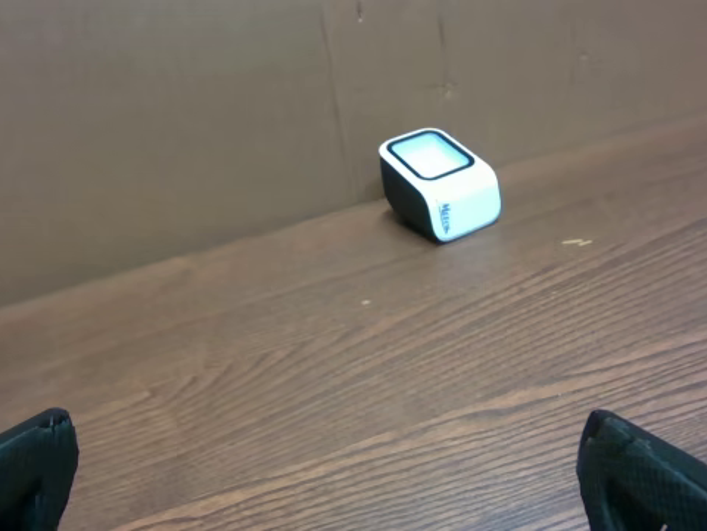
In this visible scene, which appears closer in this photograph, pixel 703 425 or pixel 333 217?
pixel 703 425

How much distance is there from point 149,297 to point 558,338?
0.41 m

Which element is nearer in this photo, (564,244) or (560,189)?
(564,244)

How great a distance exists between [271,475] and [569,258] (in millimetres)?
325

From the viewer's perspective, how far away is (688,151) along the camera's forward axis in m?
0.61

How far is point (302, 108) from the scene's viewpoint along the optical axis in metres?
0.58

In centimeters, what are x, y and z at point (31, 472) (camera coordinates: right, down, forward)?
(-5.5, 3.6, 7.7)

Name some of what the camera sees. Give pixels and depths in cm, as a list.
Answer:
- brown cardboard wall (142, 120): 53.6 cm

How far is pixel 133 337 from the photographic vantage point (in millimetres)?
459

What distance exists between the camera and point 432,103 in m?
0.62

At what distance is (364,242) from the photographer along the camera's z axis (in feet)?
1.80

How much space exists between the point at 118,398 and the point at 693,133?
0.76m

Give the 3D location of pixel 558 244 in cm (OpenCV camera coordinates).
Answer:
(19.8, -2.1, 47.6)

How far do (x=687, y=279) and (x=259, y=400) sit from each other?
0.35 meters

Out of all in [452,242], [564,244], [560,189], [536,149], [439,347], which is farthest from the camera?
[536,149]

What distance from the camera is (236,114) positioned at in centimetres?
56.1

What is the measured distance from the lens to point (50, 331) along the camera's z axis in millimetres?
497

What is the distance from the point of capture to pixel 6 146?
0.51m
